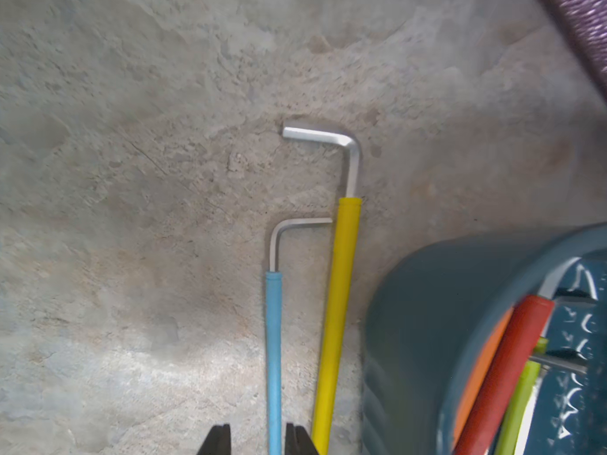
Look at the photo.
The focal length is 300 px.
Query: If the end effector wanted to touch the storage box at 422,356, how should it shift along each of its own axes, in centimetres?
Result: right 5.0 cm; up 2.1 cm; forward 0.8 cm
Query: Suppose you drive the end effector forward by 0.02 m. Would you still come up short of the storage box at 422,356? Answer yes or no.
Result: no
